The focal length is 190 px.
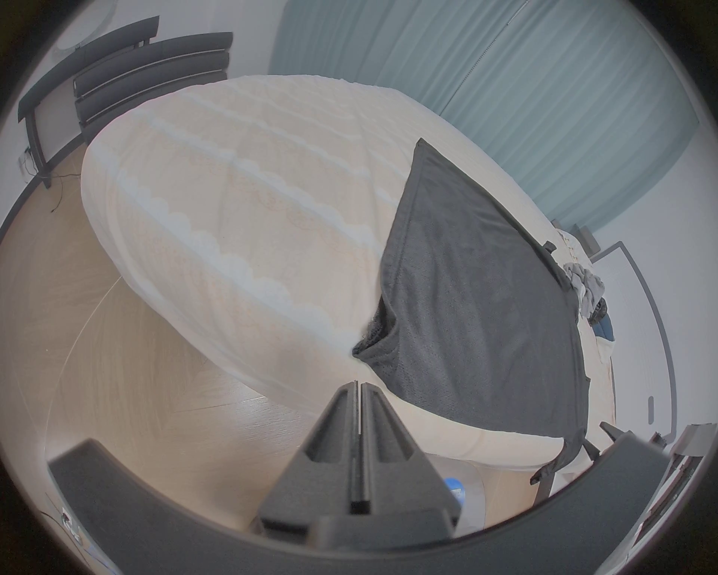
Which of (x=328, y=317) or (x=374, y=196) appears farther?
(x=374, y=196)

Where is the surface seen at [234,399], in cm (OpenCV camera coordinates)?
(-29.4, 26.7, 37.5)

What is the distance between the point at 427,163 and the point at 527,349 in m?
0.310

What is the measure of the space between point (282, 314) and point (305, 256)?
41 mm

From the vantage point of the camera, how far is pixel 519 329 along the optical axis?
189mm

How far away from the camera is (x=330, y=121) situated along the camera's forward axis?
23.7cm

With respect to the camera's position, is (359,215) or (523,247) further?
(523,247)

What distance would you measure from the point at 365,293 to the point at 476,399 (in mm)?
129

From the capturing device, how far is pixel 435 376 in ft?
0.421

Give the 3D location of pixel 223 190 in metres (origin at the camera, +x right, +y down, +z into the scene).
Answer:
(-0.101, -0.073, 0.118)

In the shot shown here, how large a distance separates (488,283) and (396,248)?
0.404 ft

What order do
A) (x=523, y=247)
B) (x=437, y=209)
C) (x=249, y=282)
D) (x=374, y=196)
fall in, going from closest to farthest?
(x=249, y=282) → (x=374, y=196) → (x=437, y=209) → (x=523, y=247)

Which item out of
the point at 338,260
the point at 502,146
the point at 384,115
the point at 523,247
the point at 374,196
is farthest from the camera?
the point at 502,146

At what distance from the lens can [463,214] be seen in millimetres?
244

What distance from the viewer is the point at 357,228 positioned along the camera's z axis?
6.04 inches

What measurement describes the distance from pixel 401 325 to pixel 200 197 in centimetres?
17.3

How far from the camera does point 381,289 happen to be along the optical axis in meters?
0.138

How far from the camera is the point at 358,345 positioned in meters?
0.120

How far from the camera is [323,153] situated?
18.4 centimetres

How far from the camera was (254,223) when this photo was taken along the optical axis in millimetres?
120

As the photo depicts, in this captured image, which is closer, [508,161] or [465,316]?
[465,316]

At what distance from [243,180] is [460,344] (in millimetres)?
220

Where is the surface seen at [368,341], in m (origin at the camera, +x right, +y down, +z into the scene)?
(0.007, 0.034, 0.121)
